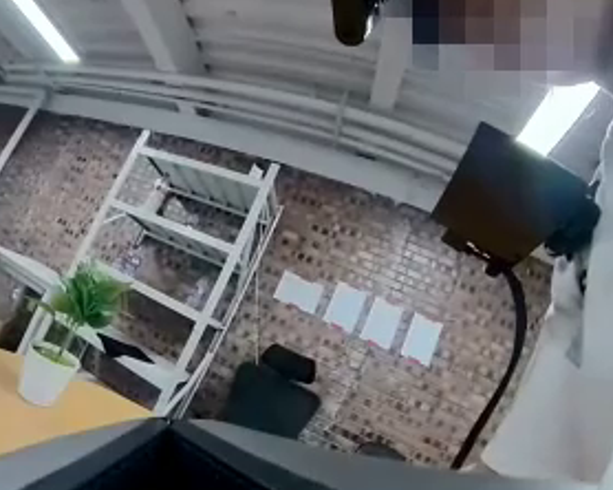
does the point at x=82, y=378 sit further than 0.9 metres away from the lens
=> yes
Measure how much further back the point at x=148, y=58 is relative to the point at x=120, y=367. Reply in plain English.
=> Roughly 0.59 metres farther from the camera.
For this image, determine the depth of the point at x=239, y=380. Reply in plain English.
=> Roughly 1.97 metres from the viewpoint.
depth of the point at x=285, y=177
Reply in plain English.
=> Roughly 2.74 metres.
Not the pixel distance, the real one: how far is the point at x=82, y=378 from the point at x=148, y=58? Reply in plain English.
=> roughly 2.98 metres
Using depth, how far is the point at x=120, y=367 from the point at x=239, y=380? Reply in plain English.
=> Close to 0.99 metres.
